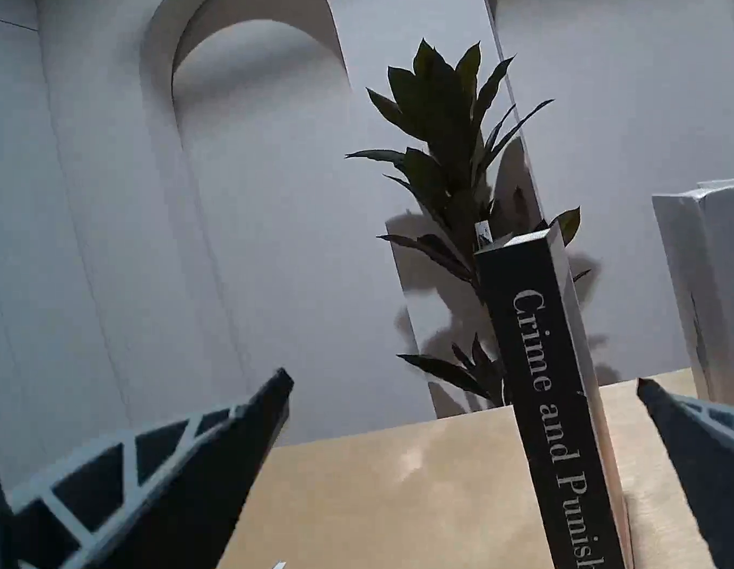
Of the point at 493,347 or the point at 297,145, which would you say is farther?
the point at 297,145

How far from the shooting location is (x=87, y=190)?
2.077m

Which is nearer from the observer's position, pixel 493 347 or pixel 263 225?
pixel 493 347

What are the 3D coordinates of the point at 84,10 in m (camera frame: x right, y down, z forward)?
(-1.123, -1.042, 1.992)

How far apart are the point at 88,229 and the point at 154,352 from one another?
53.7 centimetres

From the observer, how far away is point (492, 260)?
27.1 centimetres

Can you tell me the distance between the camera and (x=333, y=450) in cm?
83.9

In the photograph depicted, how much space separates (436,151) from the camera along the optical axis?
1.344 m

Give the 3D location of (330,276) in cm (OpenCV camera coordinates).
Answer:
(-14.5, -2.7, 200.6)

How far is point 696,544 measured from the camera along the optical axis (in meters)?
0.354

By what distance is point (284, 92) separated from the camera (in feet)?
6.479

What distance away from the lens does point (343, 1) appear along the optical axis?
1.667 metres

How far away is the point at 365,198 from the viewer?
191.5 cm

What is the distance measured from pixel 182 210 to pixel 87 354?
2.080 feet

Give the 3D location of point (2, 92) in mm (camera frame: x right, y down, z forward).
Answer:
(-1341, -674, 1873)

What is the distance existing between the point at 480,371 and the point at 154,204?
4.335ft

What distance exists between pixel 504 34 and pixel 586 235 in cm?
75.0

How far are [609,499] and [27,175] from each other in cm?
221.5

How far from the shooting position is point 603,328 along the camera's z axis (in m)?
1.711

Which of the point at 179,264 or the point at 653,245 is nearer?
the point at 653,245

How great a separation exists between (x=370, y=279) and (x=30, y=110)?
1433 mm
